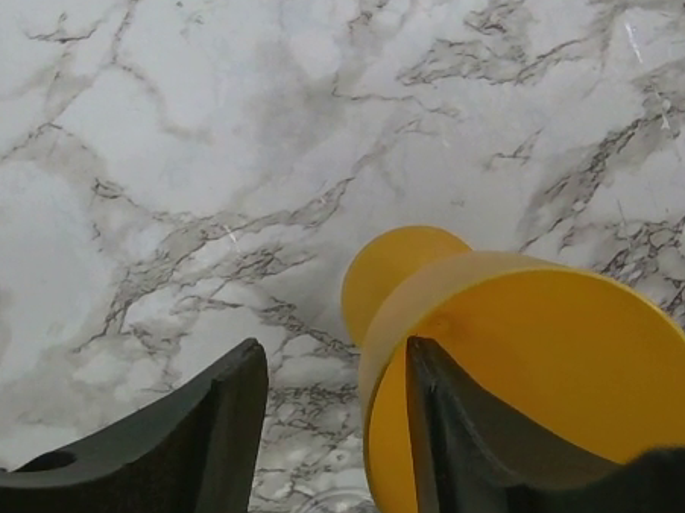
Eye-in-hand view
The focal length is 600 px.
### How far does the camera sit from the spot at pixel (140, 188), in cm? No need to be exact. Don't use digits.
twenty-eight centimetres

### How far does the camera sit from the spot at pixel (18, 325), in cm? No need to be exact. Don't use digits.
twenty-nine centimetres

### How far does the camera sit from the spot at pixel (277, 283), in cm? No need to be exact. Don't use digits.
twenty-nine centimetres

